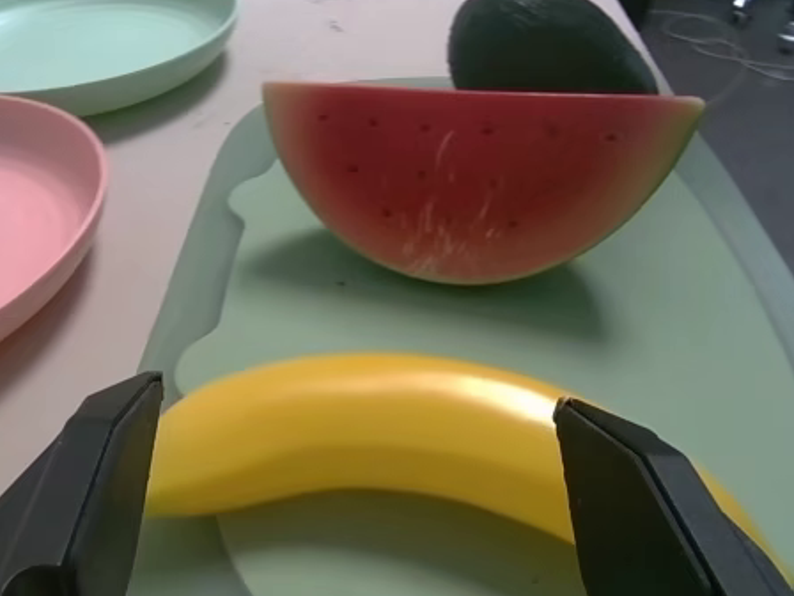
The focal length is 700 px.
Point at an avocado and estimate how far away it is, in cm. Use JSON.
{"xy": [523, 34], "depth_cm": 26.8}
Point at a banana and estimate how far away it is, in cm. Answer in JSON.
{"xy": [420, 424], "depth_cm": 17.9}
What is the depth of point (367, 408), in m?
0.182
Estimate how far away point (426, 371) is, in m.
0.187
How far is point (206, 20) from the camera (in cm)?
45.5
